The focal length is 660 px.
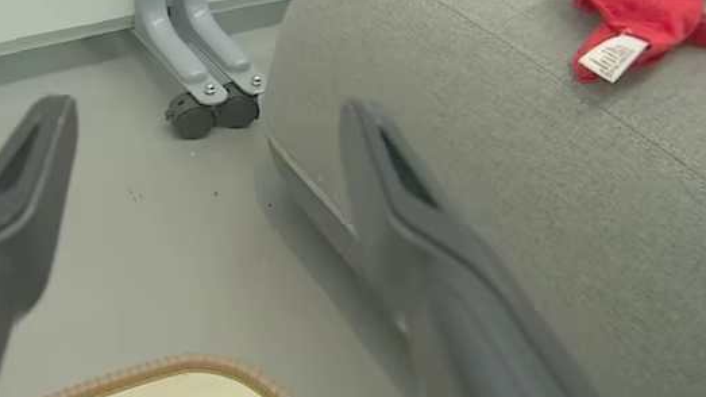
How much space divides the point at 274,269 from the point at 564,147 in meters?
0.35

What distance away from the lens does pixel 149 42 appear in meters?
0.81

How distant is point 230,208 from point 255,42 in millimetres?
343

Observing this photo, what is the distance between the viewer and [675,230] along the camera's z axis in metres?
0.41

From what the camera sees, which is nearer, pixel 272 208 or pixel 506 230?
pixel 506 230

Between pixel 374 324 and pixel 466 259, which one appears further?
pixel 374 324

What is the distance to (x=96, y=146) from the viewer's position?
29.30 inches

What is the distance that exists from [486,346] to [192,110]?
74.1 cm

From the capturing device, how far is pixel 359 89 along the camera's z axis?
0.54 metres

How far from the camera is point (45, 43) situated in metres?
0.77

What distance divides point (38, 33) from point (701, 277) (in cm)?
70.7

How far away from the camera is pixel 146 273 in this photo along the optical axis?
648 mm

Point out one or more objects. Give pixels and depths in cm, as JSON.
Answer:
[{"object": "seat", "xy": [674, 214], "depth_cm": 41.4}]

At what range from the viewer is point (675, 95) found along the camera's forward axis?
43.9cm

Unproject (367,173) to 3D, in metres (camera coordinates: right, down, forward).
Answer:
(0.002, -0.004, 0.098)

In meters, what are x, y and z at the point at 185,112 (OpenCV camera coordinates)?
(-0.198, -0.100, 0.777)

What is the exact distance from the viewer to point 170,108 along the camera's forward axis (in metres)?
0.78

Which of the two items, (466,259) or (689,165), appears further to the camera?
(689,165)
